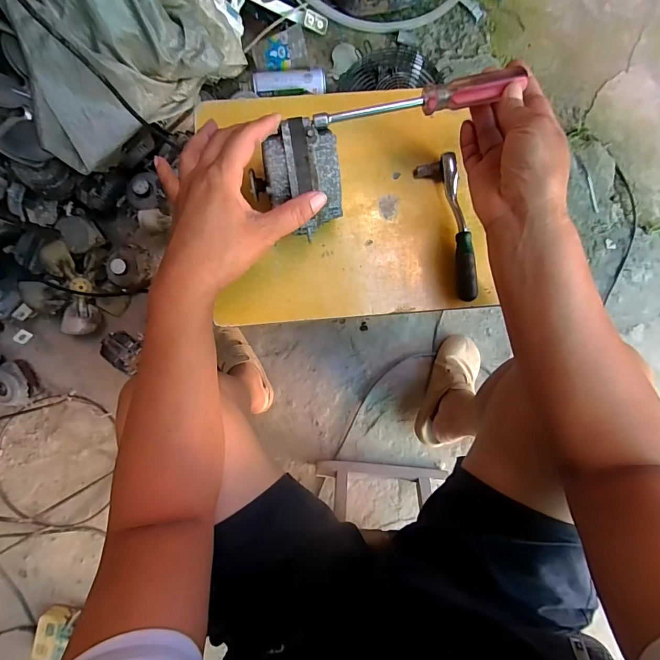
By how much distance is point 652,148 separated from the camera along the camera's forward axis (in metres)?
0.867

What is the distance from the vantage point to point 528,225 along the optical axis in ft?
0.886

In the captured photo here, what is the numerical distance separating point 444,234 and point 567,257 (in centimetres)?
15.0

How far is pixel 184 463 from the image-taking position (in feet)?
0.936

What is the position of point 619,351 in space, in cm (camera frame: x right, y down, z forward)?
(21.3, 1.6, 27.3)

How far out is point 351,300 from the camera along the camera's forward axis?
0.392m

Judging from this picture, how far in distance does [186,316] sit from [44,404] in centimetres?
77.4

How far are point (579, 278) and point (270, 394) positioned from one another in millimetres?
638

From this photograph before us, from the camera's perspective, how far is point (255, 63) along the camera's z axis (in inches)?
30.60

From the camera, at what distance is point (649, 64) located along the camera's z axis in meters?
0.862

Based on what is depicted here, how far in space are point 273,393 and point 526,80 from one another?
0.680 metres

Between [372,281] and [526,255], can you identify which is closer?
[526,255]

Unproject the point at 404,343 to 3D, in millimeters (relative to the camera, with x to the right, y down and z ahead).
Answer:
(168, 30, 837)

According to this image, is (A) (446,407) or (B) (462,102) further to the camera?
(A) (446,407)

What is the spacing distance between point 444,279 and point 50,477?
92.4cm

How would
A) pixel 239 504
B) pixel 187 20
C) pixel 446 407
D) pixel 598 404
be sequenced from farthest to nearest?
pixel 446 407 → pixel 187 20 → pixel 239 504 → pixel 598 404

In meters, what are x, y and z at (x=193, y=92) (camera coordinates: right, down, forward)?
(-0.248, -0.430, 0.671)

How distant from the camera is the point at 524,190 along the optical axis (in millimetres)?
268

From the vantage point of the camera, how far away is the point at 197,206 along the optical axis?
0.888ft

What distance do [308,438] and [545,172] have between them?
0.693 metres

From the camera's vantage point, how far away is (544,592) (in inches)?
14.43

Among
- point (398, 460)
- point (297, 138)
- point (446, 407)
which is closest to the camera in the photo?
point (297, 138)

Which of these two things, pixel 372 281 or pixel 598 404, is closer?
pixel 598 404
